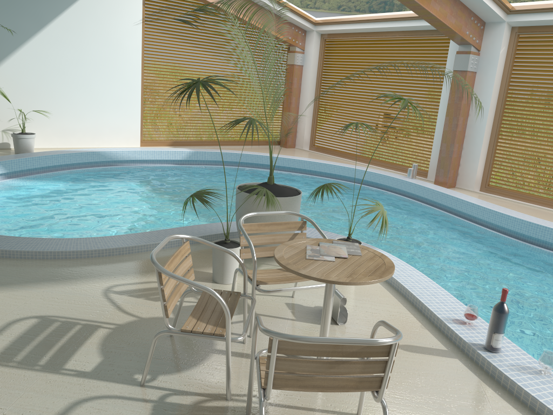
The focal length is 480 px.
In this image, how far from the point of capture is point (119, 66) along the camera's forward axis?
10119 millimetres

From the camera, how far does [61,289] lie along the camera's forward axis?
3.69m

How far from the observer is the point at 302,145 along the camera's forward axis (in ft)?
42.5

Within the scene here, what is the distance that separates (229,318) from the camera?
2.46 metres

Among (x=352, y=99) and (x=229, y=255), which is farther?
(x=352, y=99)

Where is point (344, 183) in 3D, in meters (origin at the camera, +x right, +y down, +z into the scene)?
(1.44, -0.50, 10.16)

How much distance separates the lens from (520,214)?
7.22 metres

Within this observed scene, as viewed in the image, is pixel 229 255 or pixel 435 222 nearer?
pixel 229 255

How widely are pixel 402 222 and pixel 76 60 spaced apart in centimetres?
709

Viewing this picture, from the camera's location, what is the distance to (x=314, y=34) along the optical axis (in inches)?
481

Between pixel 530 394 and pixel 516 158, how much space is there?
14.3 metres

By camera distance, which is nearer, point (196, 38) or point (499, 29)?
point (499, 29)

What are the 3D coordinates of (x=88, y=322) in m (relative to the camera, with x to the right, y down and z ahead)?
(-1.27, 0.78, 3.24)

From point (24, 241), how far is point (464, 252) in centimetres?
517

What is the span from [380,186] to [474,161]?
6.12 feet

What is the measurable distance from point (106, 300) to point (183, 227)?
1720 mm

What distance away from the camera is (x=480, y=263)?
5.93m

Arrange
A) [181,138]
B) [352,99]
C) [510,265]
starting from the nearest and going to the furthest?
1. [510,265]
2. [352,99]
3. [181,138]

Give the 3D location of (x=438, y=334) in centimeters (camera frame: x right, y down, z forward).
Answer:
(118, 93, 350)

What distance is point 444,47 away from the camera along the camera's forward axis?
9898 millimetres

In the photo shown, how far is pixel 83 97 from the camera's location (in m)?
9.85

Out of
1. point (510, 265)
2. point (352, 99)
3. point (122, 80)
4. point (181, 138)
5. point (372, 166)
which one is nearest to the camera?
point (510, 265)

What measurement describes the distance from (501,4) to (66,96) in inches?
325
